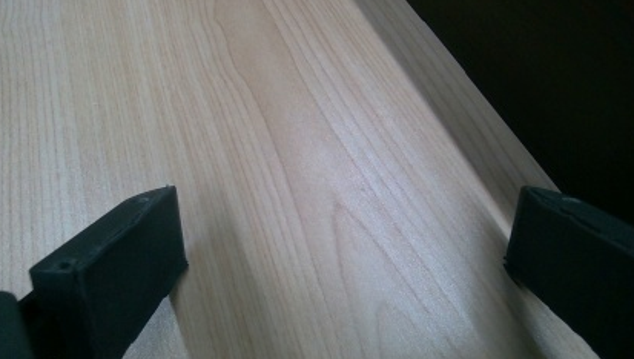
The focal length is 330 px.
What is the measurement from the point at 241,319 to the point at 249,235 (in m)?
0.03

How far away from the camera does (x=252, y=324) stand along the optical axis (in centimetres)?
10.5

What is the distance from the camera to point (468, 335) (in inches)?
4.02

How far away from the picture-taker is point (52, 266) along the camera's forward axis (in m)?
0.06

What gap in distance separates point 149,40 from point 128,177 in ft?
0.24

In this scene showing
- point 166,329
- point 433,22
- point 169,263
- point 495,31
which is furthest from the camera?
point 433,22

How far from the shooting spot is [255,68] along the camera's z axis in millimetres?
151

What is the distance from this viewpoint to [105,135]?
0.14m

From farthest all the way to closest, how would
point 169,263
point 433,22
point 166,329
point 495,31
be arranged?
point 433,22, point 495,31, point 166,329, point 169,263

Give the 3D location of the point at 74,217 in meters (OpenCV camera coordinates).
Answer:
(-0.089, 0.014, 0.122)

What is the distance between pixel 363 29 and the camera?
0.16 m

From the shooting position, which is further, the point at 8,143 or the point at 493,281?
the point at 8,143

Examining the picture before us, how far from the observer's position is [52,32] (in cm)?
16.4

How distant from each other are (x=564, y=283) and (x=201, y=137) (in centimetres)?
12.5

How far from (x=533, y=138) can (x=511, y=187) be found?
2.2 cm

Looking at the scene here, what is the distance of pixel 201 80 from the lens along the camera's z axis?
148 millimetres

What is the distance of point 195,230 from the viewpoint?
11.9 cm

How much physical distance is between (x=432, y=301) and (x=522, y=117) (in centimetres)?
7.9

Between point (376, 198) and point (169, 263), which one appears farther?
point (376, 198)

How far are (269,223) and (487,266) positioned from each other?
0.248ft

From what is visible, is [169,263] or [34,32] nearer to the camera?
[169,263]

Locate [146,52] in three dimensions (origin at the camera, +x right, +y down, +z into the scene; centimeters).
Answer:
(-8.1, -6.0, 15.7)

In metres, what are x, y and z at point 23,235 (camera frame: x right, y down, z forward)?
(-0.105, 0.020, 0.119)
